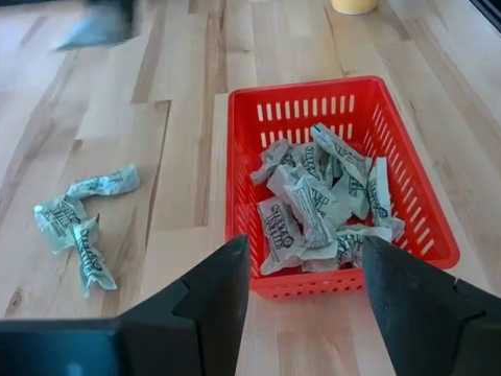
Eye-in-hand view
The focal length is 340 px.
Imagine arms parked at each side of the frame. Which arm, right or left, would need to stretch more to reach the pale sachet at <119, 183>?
right
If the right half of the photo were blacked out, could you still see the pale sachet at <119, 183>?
yes
